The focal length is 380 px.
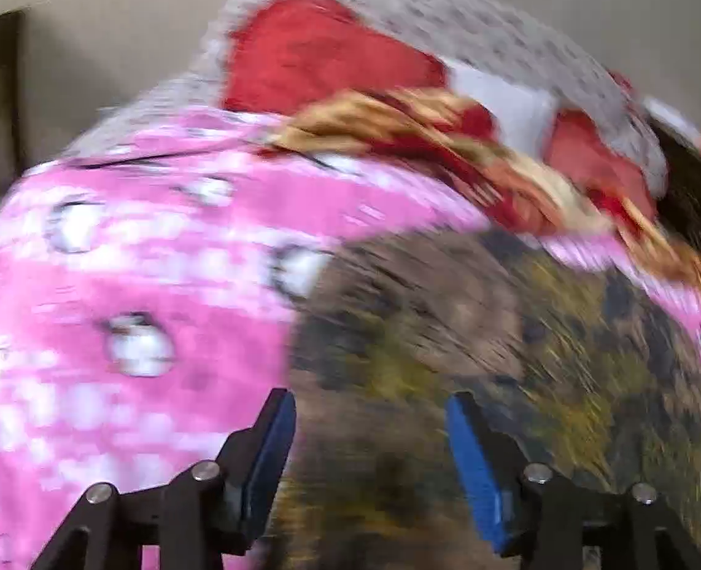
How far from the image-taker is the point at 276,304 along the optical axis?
8.68 inches

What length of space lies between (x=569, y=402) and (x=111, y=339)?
11.03 inches

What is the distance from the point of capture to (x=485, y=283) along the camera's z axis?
0.241 m

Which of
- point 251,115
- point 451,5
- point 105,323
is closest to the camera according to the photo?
point 105,323

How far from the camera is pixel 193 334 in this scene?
0.197 meters

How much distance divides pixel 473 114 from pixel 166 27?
1.089 meters

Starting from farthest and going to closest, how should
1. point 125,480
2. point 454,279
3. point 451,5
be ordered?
point 451,5, point 454,279, point 125,480

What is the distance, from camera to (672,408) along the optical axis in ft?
0.699

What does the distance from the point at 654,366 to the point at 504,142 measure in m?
0.587

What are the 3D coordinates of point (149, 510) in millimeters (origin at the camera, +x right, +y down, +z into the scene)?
(-45, 49, 64)

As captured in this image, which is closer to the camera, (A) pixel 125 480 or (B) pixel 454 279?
(A) pixel 125 480

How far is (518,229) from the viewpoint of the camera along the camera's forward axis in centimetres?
32.4

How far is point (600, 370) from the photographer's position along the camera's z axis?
226 millimetres

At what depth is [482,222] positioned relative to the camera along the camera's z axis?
0.311 m

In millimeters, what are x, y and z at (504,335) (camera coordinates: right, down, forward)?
(98, 31, 224)

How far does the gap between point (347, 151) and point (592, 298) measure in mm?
239

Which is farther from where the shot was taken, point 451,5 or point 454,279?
point 451,5

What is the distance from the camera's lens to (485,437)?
0.283ft

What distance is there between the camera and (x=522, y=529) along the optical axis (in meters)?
0.057

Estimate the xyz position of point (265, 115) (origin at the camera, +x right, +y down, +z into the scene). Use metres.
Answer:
(-0.140, -0.277, 0.562)

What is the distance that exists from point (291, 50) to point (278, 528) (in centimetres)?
72.1
